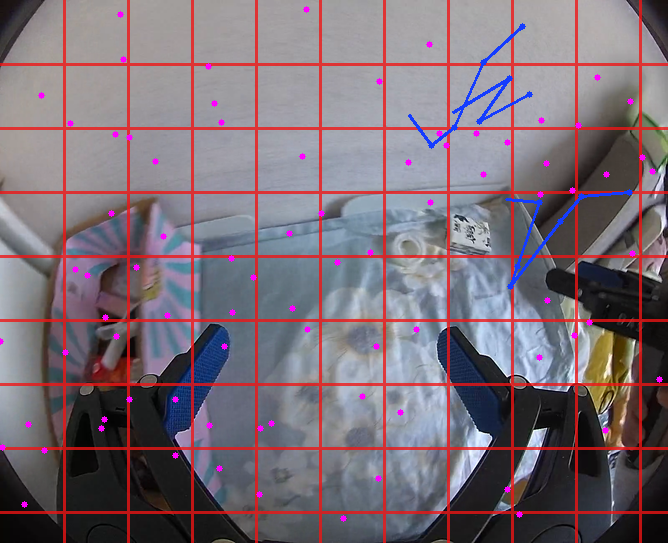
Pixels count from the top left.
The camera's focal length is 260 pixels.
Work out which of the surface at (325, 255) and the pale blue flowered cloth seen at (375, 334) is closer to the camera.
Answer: the pale blue flowered cloth seen at (375, 334)
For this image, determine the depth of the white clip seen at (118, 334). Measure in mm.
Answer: about 210 mm
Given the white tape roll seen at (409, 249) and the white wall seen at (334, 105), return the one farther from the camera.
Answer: the white tape roll
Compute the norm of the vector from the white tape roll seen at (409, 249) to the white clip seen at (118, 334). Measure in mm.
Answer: about 370 mm
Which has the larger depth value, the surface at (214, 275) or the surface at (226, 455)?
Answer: the surface at (214, 275)
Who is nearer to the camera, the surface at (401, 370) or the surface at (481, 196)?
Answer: the surface at (401, 370)
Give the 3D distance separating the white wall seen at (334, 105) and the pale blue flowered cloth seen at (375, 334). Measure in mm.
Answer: about 232 mm
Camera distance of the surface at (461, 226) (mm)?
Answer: about 323 mm
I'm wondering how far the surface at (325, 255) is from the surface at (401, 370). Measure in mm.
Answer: about 157 mm
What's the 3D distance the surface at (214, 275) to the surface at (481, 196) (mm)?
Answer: about 402 mm
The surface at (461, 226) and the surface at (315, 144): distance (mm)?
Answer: about 227 mm
